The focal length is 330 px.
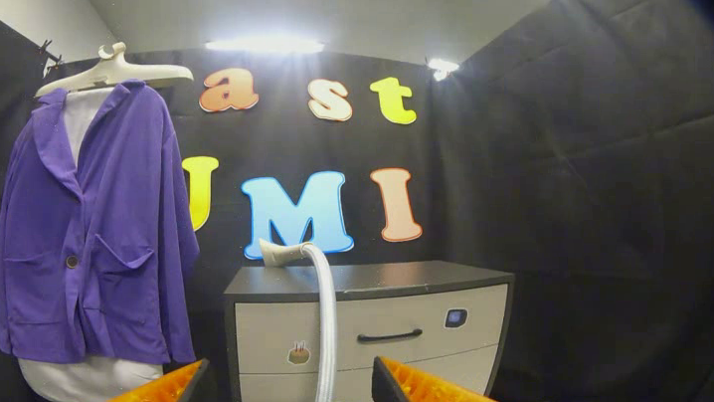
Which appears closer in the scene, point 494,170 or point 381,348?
point 381,348

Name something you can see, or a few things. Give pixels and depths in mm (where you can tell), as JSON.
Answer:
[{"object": "pale hanger", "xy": [112, 72]}, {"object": "white shirt", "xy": [88, 379], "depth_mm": 315}, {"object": "purple jacket", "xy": [94, 238], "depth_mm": 369}, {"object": "grey cabinet", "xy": [441, 348], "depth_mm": 501}]

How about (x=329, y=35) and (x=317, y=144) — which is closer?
(x=317, y=144)

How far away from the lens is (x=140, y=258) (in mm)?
402

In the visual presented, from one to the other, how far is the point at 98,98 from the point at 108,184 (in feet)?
0.738

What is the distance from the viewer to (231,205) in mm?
993

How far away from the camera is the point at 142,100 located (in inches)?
18.76

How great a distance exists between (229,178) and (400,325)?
0.793 metres

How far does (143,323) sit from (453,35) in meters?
3.616

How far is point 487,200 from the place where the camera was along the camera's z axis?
3.451 ft

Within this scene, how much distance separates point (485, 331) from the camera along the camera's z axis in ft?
1.729

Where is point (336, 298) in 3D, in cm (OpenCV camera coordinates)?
(-2.7, 16.4, 46.4)

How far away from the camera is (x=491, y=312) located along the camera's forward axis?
0.534 m

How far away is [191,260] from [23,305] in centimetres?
34.4

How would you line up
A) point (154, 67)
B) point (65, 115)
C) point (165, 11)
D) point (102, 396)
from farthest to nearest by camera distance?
1. point (165, 11)
2. point (154, 67)
3. point (65, 115)
4. point (102, 396)

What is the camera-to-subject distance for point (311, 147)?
3.679 feet

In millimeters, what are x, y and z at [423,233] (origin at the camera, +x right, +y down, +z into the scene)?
(235, 125, 1126)

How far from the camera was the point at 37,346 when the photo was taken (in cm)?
28.7
